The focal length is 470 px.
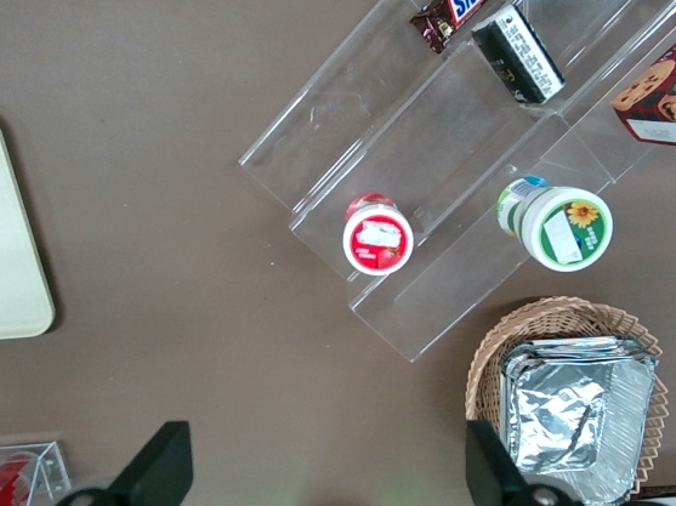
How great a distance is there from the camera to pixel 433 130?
486 millimetres

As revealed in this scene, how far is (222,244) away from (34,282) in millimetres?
226

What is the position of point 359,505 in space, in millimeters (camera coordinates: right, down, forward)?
(31, 357, 649)

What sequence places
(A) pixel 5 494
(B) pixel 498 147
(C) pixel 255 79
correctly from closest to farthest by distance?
(B) pixel 498 147 → (C) pixel 255 79 → (A) pixel 5 494

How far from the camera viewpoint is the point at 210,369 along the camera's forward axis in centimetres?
59.0

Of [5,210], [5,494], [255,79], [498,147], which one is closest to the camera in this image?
[498,147]

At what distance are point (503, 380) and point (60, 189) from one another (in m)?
0.535

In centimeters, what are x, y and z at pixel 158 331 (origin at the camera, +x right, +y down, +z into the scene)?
(-21.8, 9.6, 57.6)

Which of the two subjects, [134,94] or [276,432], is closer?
[134,94]

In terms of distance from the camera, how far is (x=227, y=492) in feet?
2.114

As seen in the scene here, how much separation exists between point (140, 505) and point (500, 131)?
0.460m

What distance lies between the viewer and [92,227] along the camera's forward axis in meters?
0.540

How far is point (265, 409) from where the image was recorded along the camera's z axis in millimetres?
605

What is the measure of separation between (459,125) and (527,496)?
0.439 meters

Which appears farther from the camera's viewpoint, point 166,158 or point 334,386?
point 334,386

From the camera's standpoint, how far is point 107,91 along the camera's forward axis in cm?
49.8

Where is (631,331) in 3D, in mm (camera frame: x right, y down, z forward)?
(335, 90, 512)

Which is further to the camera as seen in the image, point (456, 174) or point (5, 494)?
point (5, 494)

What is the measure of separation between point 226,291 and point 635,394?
1.586 ft

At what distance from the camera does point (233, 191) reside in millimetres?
525

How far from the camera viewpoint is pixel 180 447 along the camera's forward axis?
13.1cm

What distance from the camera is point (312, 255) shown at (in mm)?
547

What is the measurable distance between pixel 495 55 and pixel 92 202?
44.1 cm
